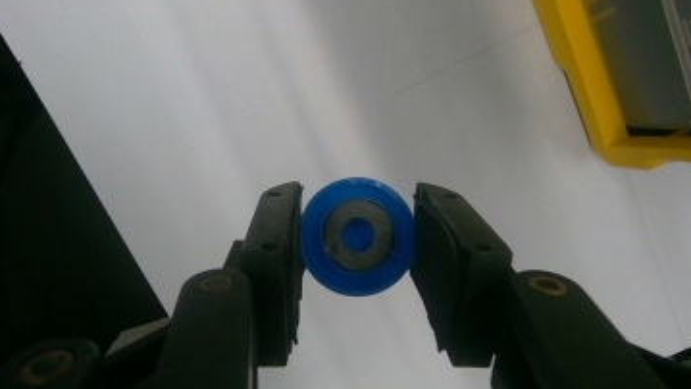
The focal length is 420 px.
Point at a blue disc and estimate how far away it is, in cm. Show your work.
Pixel: (357, 218)
Edges: (357, 178), (357, 295)
Apparent size = 295 - 178 = 117 px
Actual size ≈ 2.5 cm
Distance = focal length * actual size / apparent size = 420 * 2.5 / 117 = 9.0 cm
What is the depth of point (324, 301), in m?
0.310
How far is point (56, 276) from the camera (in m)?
0.388
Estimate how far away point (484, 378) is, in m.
0.327
